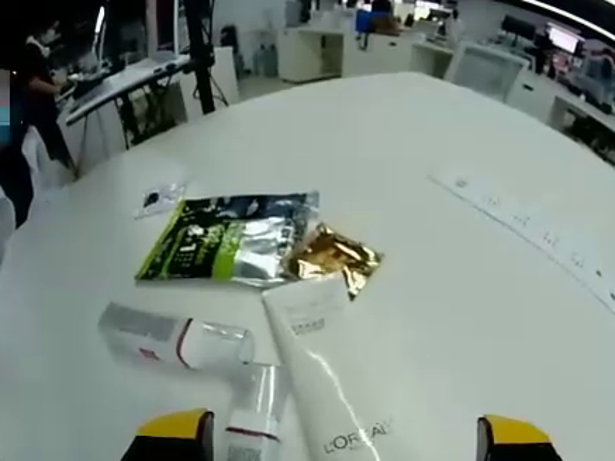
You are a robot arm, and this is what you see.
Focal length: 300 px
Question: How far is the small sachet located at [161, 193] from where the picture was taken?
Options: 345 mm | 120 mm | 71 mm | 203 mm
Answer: 345 mm

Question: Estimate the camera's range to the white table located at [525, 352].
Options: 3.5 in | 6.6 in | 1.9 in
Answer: 6.6 in

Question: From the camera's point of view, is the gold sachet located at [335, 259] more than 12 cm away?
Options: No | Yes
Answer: Yes

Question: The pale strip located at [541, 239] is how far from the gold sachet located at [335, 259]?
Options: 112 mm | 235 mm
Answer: 235 mm

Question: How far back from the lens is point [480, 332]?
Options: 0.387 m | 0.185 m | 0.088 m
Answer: 0.185 m

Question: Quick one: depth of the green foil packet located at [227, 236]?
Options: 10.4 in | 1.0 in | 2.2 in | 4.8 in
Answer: 10.4 in

